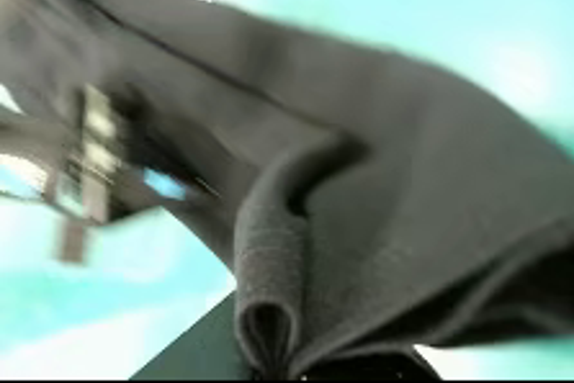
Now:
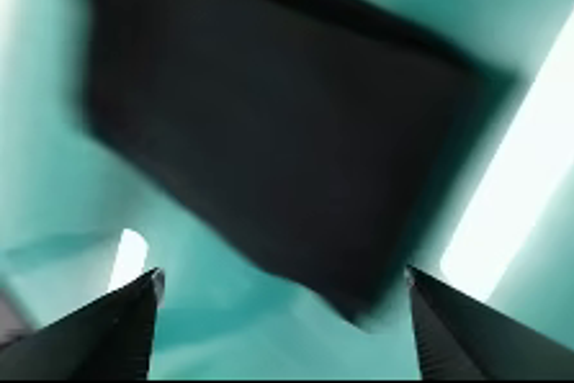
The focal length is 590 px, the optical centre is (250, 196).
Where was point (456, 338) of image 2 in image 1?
on the gripper
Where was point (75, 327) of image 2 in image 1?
on the gripper
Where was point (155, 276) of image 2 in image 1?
on the gripper
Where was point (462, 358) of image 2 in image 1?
on the gripper
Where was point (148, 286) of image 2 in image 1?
on the gripper
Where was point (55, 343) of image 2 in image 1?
on the gripper
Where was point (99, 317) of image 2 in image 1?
on the gripper
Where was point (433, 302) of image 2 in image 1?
on the gripper
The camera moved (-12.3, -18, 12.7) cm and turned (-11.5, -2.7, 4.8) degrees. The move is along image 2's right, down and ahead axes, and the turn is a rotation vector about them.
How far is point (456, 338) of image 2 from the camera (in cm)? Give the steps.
Same point in image 1: it moves with the camera, so can't triangulate
Depth by eye ≈ 13.8 cm
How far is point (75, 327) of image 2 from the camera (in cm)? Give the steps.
Same point in image 1: it moves with the camera, so can't triangulate
Depth by eye ≈ 12.2 cm
